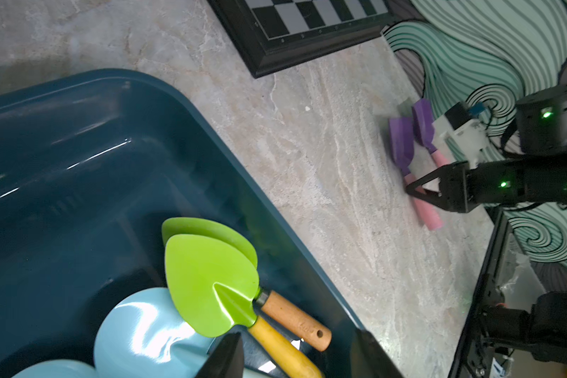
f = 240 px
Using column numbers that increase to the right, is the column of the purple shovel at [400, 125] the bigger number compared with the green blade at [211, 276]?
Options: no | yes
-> yes
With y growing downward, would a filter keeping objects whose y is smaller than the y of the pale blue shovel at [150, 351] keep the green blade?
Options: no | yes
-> yes
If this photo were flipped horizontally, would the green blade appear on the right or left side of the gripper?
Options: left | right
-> right
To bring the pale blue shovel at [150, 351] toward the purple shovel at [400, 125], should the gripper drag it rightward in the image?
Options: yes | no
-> yes
